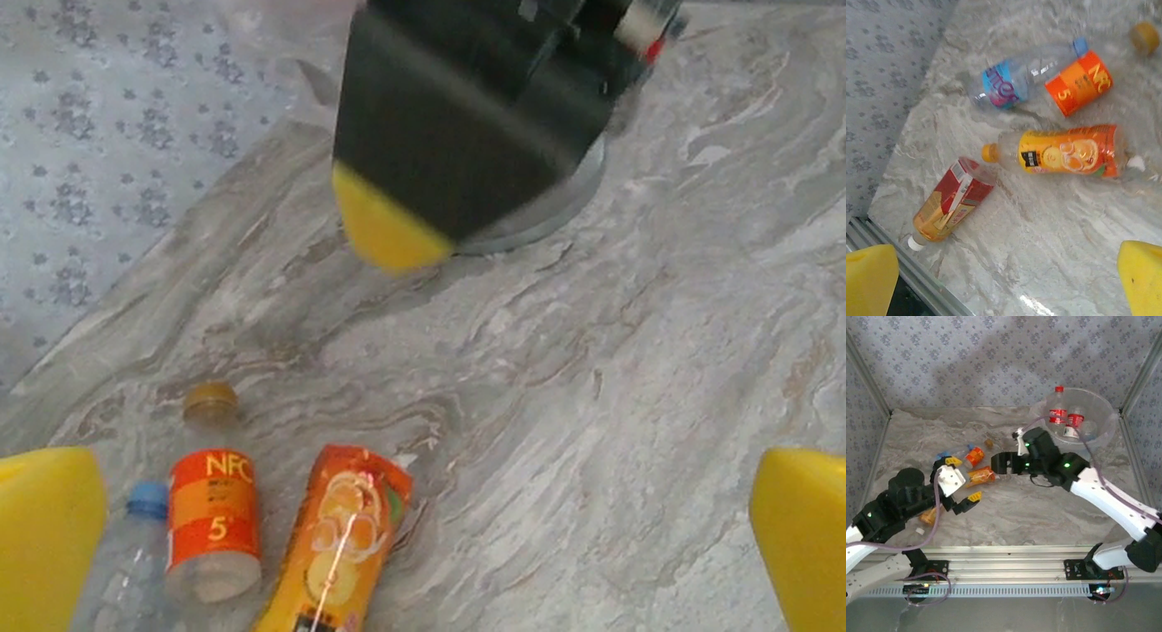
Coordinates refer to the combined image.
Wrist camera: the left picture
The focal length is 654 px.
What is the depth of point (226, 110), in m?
0.752
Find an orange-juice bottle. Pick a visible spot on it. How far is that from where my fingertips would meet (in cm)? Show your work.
Where the fingertips would meet: at (425, 485), depth ~ 9.3 cm
Orange-juice bottle: at (213, 518), depth ~ 40.5 cm
Ahead = object depth - fingertip depth = 40.5 - 9.3 = 31.2 cm
Right of the fingertips ~ -12.8 cm
Down from the fingertips ~ 13.9 cm
Straight-line distance = sqrt(ahead**2 + right**2 + down**2) = sqrt(31.2**2 + (-12.8)**2 + 13.9**2) = 36.5 cm
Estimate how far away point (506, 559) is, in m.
0.391
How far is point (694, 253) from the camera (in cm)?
49.4
